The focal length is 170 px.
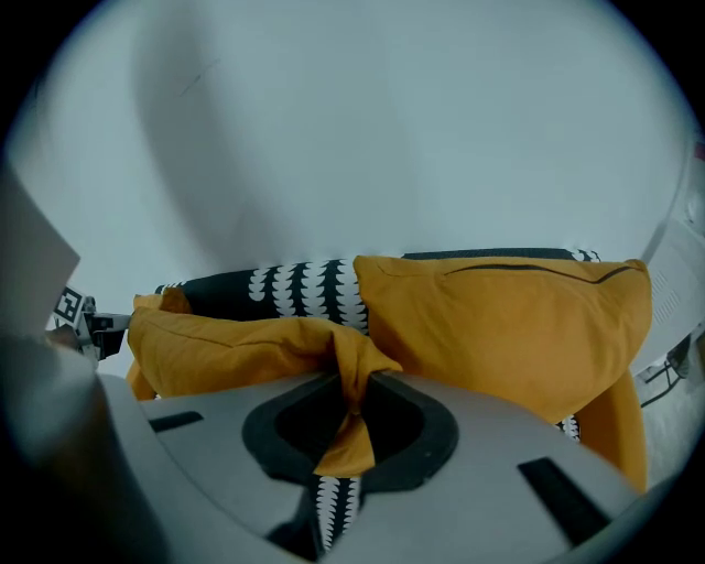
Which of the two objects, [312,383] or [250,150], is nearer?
[312,383]

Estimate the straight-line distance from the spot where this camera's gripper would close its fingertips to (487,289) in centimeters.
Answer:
12.2

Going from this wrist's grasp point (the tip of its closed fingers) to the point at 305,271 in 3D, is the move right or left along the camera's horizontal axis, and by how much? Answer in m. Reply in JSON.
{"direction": "left", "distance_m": 0.084}

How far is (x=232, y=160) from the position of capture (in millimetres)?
186

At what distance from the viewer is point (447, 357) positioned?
9.9cm

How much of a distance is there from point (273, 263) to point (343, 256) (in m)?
0.15

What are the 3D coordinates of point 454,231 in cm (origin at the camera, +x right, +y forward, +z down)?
(15.5, 23.0, -8.0)

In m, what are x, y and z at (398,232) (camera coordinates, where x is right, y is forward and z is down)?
(0.067, 0.248, -0.078)

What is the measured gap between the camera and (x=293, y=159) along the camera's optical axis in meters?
0.19

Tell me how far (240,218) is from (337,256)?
0.20m

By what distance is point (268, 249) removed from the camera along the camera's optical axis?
0.30 meters

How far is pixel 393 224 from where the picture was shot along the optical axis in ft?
0.78

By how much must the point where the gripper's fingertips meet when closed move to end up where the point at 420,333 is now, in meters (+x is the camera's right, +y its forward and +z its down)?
(0.056, 0.010, -0.015)

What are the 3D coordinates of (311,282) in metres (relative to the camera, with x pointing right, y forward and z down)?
(-0.078, 0.288, -0.001)

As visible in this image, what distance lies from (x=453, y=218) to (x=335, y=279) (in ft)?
0.69

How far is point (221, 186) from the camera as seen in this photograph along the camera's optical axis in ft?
0.71

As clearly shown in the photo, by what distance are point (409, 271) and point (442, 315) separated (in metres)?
0.05

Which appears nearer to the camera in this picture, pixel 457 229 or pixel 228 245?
pixel 457 229

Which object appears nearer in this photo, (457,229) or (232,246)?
(457,229)

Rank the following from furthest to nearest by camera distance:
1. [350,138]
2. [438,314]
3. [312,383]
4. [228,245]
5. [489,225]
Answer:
1. [228,245]
2. [489,225]
3. [350,138]
4. [438,314]
5. [312,383]

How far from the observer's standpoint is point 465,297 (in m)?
0.11

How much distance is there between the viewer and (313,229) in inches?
10.32

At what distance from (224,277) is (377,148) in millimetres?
435

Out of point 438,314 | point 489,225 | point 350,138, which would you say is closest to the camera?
point 438,314

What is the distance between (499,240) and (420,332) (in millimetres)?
246

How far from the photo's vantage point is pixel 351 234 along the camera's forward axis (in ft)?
0.85

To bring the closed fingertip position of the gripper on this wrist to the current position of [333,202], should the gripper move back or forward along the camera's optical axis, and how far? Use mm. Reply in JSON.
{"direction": "forward", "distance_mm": 120}
